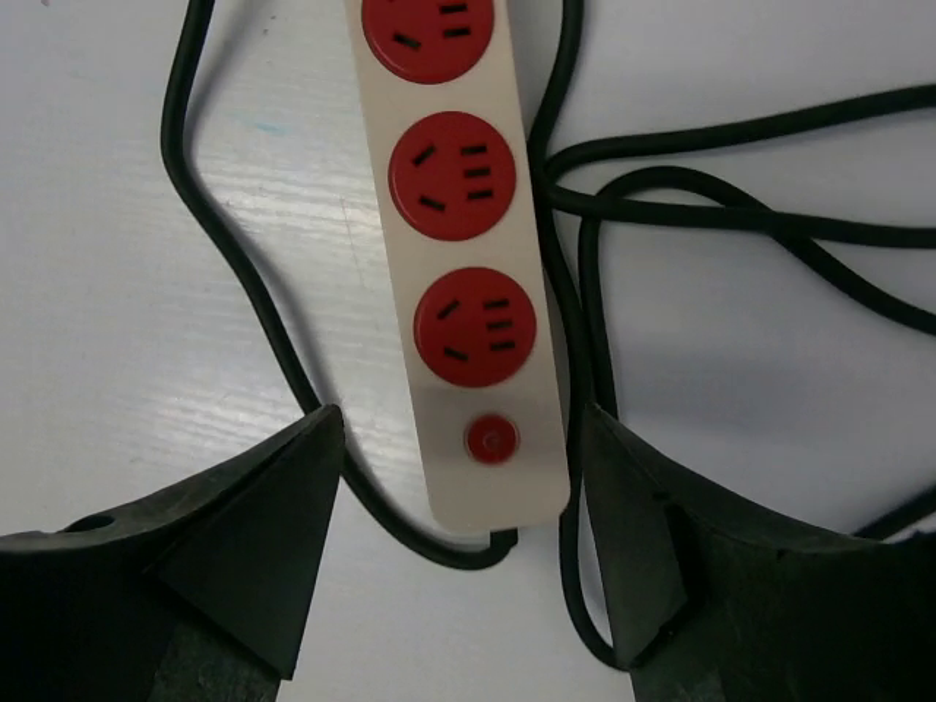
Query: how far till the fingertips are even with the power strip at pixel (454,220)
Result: About 2.1 inches.
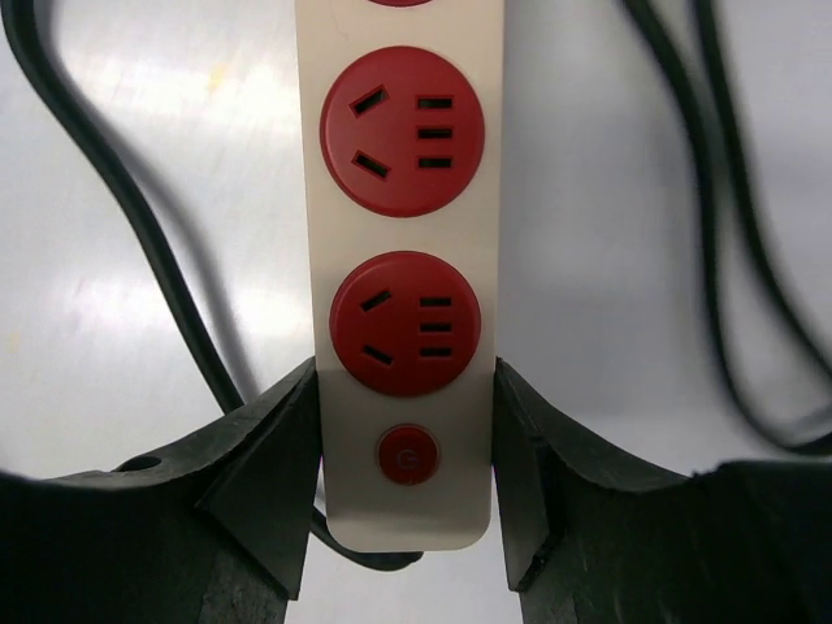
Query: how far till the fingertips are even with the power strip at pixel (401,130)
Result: About 0.6 inches.
